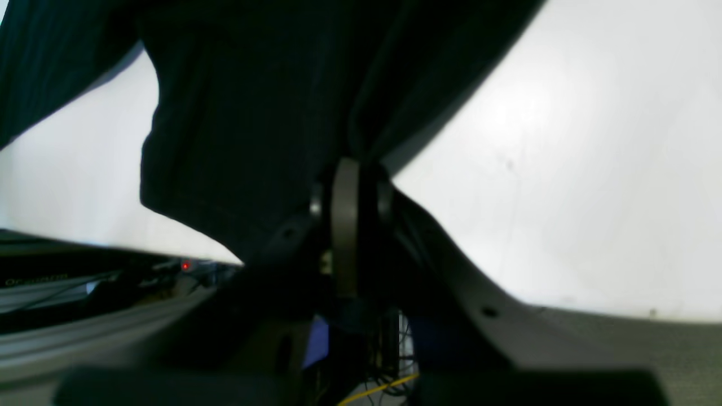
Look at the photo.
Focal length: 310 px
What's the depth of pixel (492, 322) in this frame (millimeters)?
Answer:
54 mm.
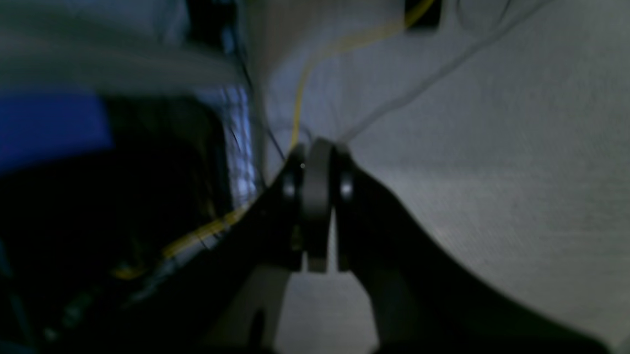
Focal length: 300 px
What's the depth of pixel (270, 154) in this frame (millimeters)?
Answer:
762 mm.
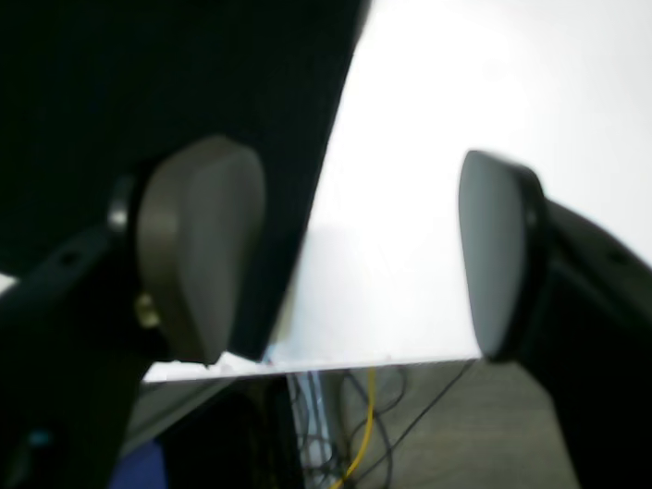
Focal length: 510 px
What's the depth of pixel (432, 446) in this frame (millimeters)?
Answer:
880 mm.
